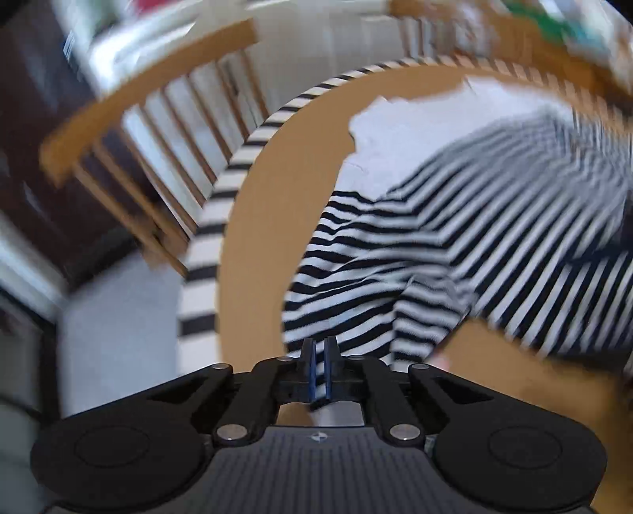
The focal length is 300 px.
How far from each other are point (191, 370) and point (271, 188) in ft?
0.535

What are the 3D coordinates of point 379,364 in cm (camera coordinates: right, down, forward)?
(2.3, 2.9, 9.8)

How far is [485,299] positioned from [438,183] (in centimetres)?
10.1

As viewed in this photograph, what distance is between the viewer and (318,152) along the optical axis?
26.9cm

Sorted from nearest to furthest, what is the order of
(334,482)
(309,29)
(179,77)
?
(334,482)
(179,77)
(309,29)

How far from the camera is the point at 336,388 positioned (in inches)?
3.86

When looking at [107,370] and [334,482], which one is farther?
[107,370]

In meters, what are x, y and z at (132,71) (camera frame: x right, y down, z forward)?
(-0.533, -0.612, 0.596)

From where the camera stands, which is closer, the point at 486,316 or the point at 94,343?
the point at 486,316

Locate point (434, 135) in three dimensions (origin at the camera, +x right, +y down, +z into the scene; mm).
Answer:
(119, -142, 252)

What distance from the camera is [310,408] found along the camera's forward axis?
14.9cm

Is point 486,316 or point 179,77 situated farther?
point 179,77

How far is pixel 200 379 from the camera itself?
0.287 ft

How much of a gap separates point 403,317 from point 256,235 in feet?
0.407

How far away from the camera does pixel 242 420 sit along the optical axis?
6.5 cm

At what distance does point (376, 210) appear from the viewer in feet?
0.689

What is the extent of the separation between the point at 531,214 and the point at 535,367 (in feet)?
0.392

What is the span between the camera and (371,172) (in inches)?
9.21

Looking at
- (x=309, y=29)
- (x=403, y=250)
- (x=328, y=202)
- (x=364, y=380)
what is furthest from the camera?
(x=309, y=29)

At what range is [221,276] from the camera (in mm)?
207

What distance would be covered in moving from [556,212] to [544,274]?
68 millimetres

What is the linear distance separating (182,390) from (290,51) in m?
1.069

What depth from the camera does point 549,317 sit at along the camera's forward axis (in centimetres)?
14.4
